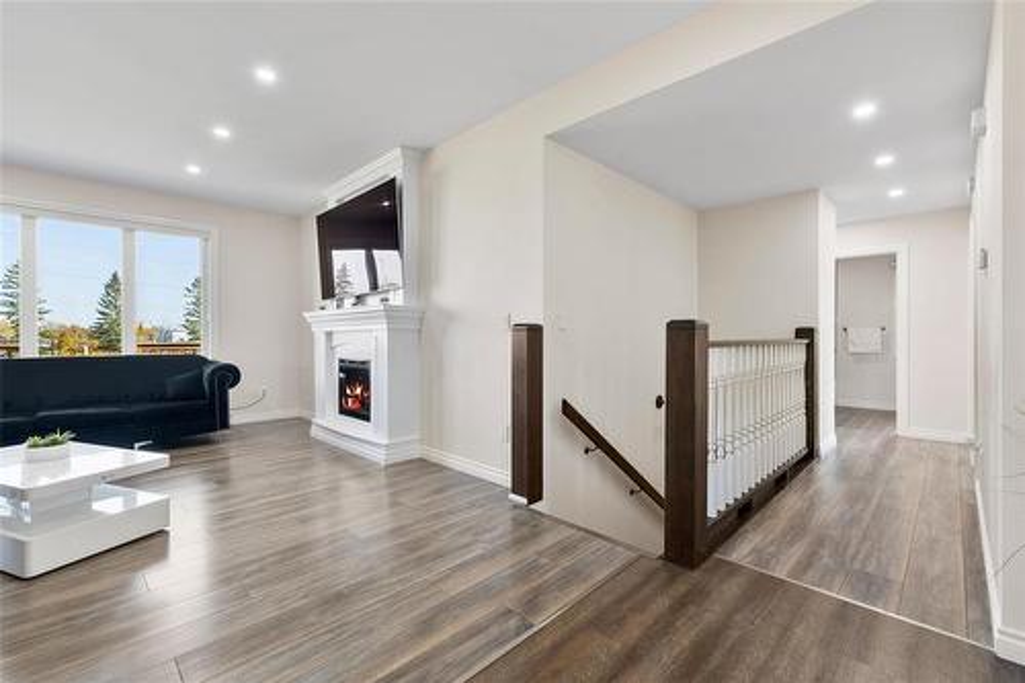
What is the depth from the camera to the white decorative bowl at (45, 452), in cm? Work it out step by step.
Edge pixels: (24, 455), (70, 451)
Physical span across the view ~ 24.6 cm
Span in pixels = sqrt((70 - 24)**2 + (455 - 451)**2) = 46 px
Focal length ~ 440 px
Distance from the camera = focal length * physical span / span in pixels = 440 * 24.6 / 46 = 235.3 cm
